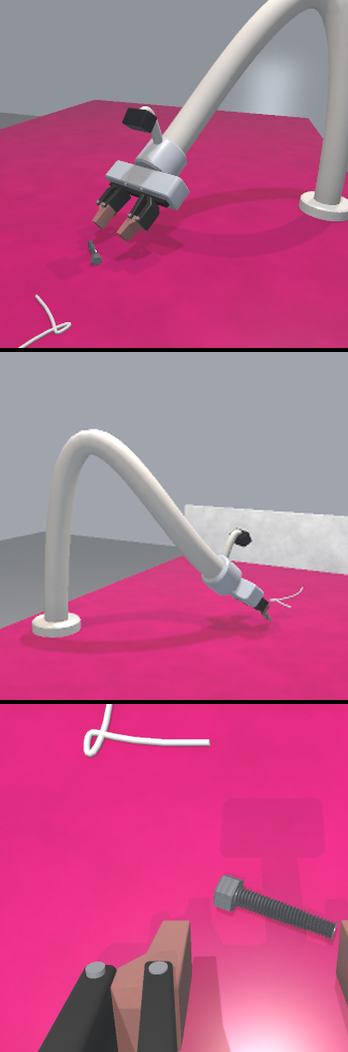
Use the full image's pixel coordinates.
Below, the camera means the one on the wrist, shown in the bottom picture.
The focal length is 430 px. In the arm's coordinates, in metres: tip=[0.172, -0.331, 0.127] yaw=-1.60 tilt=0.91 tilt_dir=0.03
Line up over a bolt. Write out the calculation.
Bolt: pixel (268, 908)
Going straight down, the gripper lands at: (265, 974)
Error right in the image ≈ 0.002 m
Error up in the image ≈ 0.022 m
Image right, in the arm's axes = (cos(yaw), sin(yaw)) = (cos(-1.60), sin(-1.60)) = (-0.029, -1.000)
Image up, in the arm's axes = (-sin(yaw), cos(yaw)) = (1.000, -0.029)
Move = error right × image right + error up × image up = 0.002 × (-0.029, -1.000) + 0.022 × (1.000, -0.029) = (0.022, -0.003) m
Target = tip + move = (0.172, -0.331) + (0.022, -0.003) = (0.194, -0.334) m
Distance to move = √(0.022² + (-0.003)²) = 0.022 m
Lined up before the move (within 0.02 m)? 0.022 ≥ 0.02, so no
